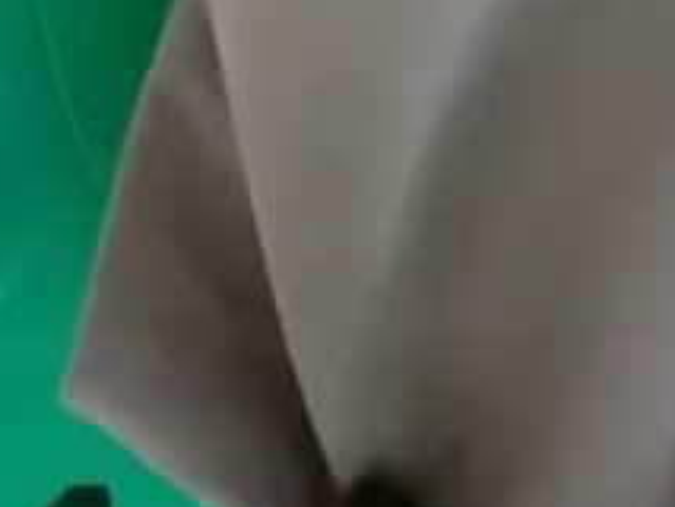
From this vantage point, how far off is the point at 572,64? 4.4 in
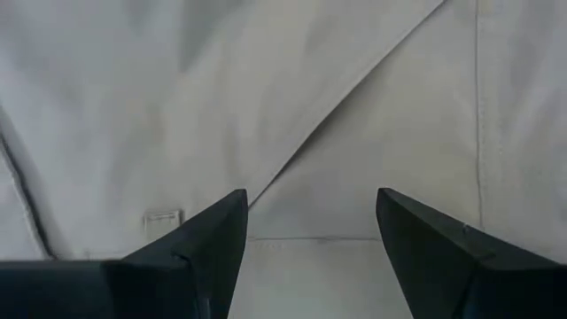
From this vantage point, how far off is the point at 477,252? 2.4 in
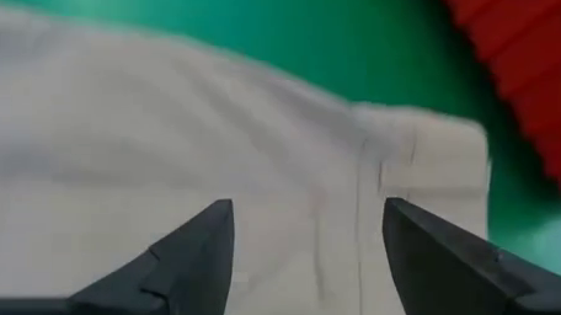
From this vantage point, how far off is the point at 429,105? 11.5 in
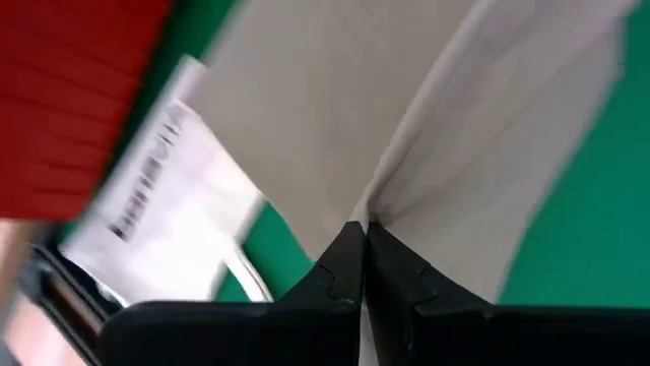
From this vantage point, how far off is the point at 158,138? 16.3 in
